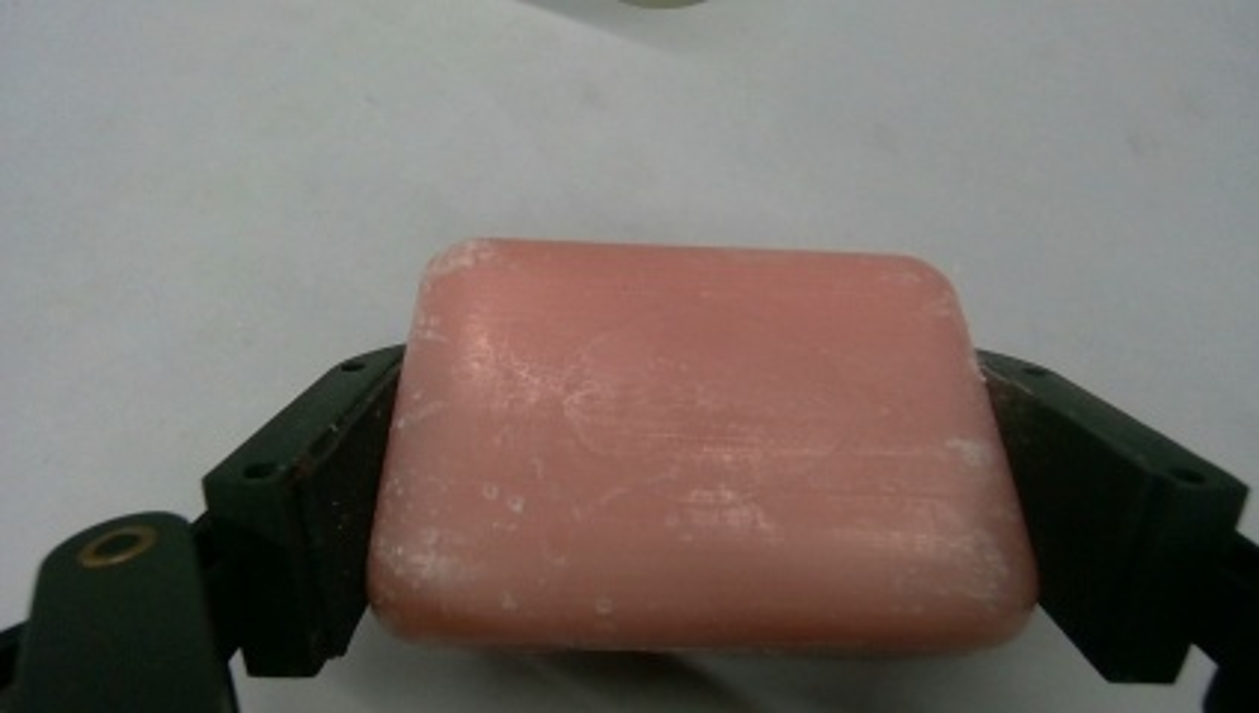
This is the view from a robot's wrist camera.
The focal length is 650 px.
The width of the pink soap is 2 inches.
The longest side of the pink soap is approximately 3 inches.
